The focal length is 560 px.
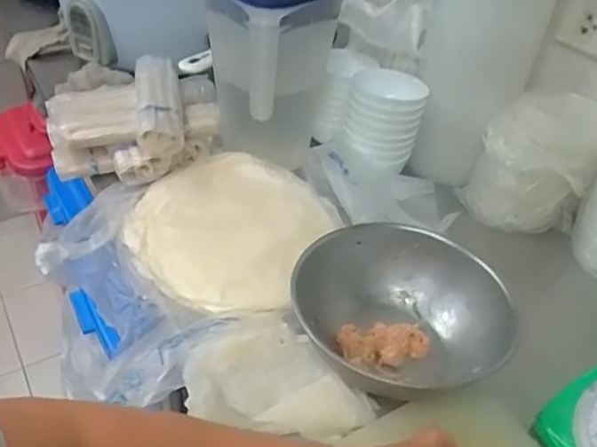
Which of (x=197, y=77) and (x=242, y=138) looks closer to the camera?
(x=242, y=138)

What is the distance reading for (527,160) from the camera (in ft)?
2.404

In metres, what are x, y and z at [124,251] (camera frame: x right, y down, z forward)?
(-0.218, 0.035, 0.697)

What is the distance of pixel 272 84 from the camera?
700 millimetres

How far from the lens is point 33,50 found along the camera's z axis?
46.20 inches

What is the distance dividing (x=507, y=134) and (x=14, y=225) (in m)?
1.828

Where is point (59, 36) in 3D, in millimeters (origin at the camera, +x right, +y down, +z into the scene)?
(-514, -401, 1181)

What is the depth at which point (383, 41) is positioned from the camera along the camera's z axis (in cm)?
86.7

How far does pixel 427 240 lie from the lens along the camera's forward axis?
0.659m

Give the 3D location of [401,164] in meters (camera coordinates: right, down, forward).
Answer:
(0.152, -0.087, 0.845)

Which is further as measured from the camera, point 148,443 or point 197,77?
point 197,77

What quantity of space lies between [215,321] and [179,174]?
0.898ft

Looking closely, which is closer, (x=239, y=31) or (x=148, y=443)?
(x=148, y=443)

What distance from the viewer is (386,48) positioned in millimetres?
878

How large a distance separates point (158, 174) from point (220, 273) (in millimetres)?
219

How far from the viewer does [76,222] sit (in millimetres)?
737

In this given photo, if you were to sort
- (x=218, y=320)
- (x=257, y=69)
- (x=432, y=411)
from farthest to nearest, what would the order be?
(x=257, y=69), (x=218, y=320), (x=432, y=411)

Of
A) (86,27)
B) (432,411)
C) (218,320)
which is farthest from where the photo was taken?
(86,27)

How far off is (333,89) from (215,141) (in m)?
0.193

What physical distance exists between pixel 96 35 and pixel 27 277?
1201mm

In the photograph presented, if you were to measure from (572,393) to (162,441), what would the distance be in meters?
0.385

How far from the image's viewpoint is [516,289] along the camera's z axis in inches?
33.54

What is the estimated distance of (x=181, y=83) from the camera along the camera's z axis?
893 millimetres
